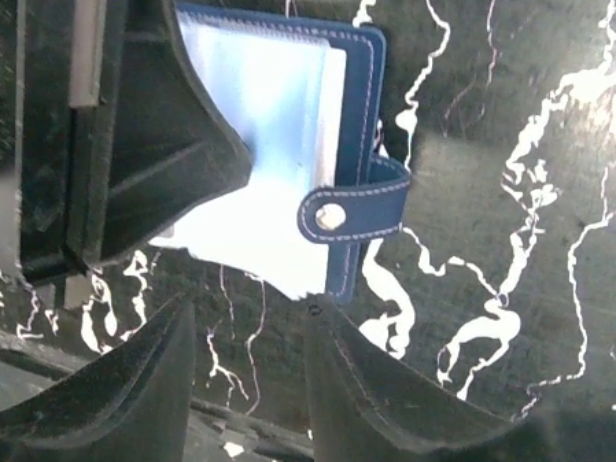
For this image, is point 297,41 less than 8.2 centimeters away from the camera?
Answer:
No.
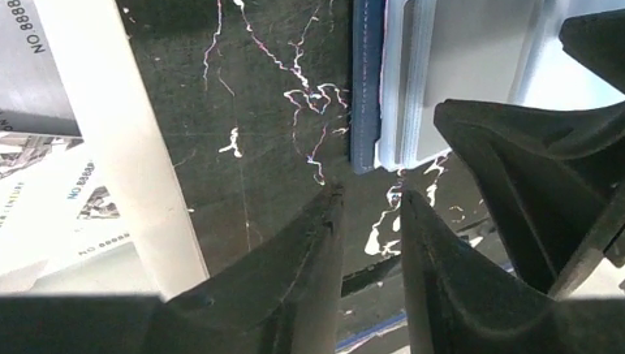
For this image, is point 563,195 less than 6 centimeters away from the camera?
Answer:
No.
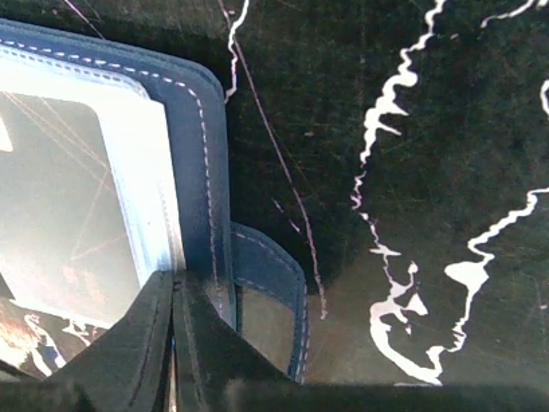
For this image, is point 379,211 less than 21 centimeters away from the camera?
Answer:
Yes.
